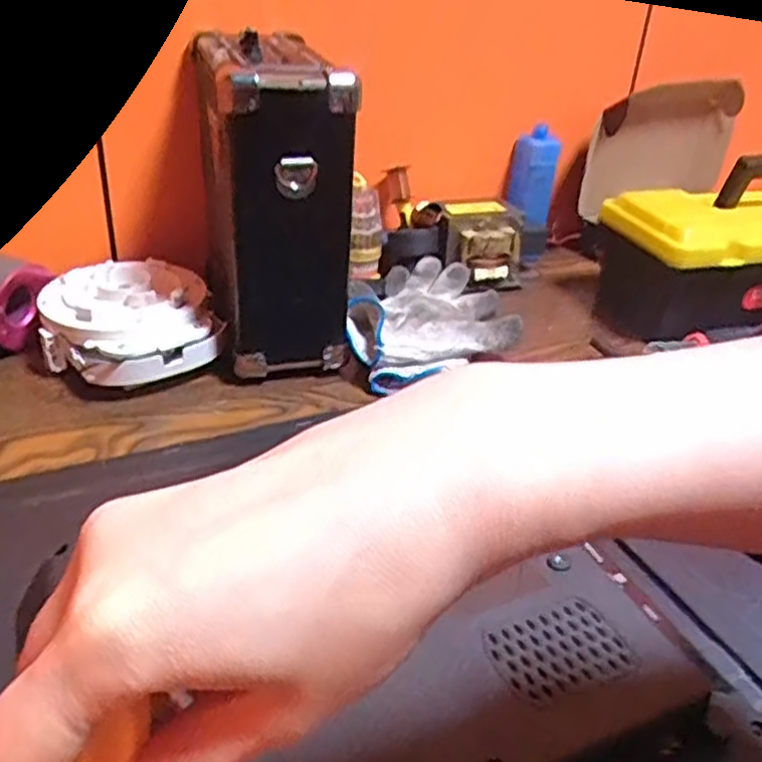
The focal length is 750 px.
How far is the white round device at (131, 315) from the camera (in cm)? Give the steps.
Edge pixels: (37, 329), (225, 328)
Physical size: about 15.8 cm
Apparent size = sqrt((225 - 37)^2 + (329 - 328)^2) = 188 px
Distance from the camera = focal length * physical size / apparent size = 750 * 15.8 / 188 = 63.0 cm
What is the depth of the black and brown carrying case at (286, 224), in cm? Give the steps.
Edge pixels: (273, 32), (302, 369)
Physical size: about 28.8 cm
Apparent size = sqrt((302 - 273)^2 + (369 - 32)^2) = 338 px
Distance from the camera = focal length * physical size / apparent size = 750 * 28.8 / 338 = 63.9 cm
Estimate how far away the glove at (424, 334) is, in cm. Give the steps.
Edge pixels: (349, 347), (496, 292)
Physical size: about 14.3 cm
Apparent size = sqrt((496 - 349)^2 + (347 - 292)^2) = 157 px
Distance from the camera = focal length * physical size / apparent size = 750 * 14.3 / 157 = 68.3 cm
